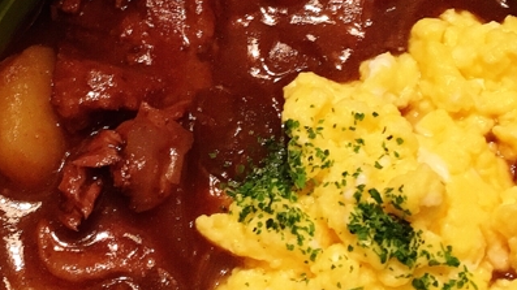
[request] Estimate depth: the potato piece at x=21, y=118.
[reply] 253 millimetres
